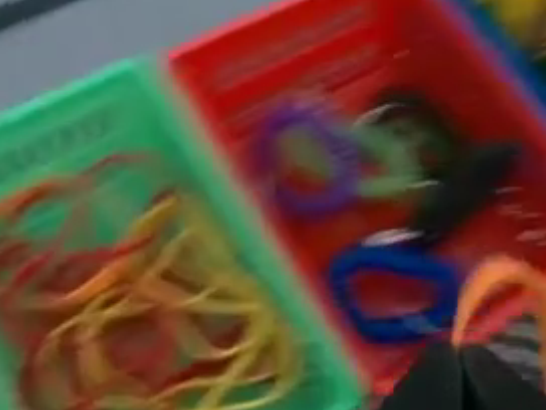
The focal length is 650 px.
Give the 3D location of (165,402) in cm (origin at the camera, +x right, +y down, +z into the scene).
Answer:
(-3.9, 7.4, 24.7)

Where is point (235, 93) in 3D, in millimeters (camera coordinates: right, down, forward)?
(-14, -46, 283)

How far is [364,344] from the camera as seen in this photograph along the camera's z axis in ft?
0.83

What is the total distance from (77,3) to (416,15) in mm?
1503

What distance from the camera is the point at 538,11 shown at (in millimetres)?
250

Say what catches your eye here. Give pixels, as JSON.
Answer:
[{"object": "orange band", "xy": [510, 306]}]

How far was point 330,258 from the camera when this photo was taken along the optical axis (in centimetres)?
25.8

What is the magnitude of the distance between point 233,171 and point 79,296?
7.3 centimetres

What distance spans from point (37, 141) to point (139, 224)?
0.151 feet

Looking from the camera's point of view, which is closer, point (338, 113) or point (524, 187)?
point (524, 187)

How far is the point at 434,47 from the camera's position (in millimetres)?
278

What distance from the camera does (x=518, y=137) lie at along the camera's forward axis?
250mm

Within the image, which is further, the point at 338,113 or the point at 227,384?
the point at 338,113

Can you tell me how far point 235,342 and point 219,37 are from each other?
11.6cm

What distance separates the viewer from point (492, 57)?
0.827 ft

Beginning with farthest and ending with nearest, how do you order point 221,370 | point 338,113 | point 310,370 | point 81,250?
point 338,113, point 81,250, point 221,370, point 310,370

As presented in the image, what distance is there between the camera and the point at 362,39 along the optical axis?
0.971 feet

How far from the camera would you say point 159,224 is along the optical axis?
0.883 feet
